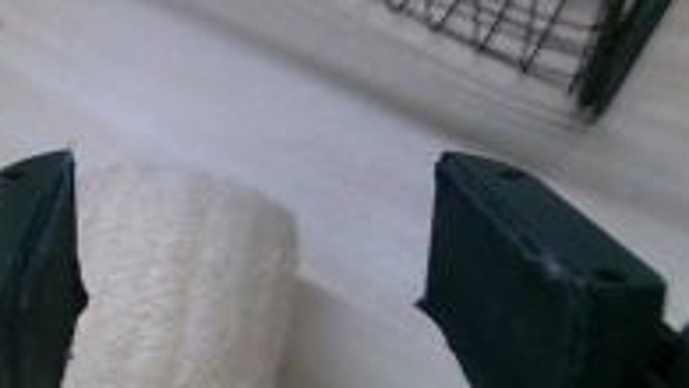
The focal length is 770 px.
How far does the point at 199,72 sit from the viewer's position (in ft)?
0.761

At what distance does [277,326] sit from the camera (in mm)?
163

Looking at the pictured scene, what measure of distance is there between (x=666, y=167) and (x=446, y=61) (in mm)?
60

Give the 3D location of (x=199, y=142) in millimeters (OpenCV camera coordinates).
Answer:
(-43, -15, 223)

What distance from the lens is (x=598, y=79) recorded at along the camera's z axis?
0.646ft

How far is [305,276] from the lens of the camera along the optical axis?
20.6 centimetres

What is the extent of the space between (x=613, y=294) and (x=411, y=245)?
0.428 feet

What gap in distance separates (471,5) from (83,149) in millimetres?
122

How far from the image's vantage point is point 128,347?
0.142 m

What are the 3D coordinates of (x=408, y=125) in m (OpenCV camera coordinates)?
(0.016, -0.019, 0.218)

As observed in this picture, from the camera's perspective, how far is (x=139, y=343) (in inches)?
5.61

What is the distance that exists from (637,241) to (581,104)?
3.7 centimetres

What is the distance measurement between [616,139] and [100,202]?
0.131m

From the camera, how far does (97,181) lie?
0.527 ft

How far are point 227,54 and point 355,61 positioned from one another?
39 millimetres

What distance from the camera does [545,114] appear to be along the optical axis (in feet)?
0.705

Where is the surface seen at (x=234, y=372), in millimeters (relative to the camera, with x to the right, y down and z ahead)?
(-22, 35, 149)

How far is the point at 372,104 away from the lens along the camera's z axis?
221 millimetres
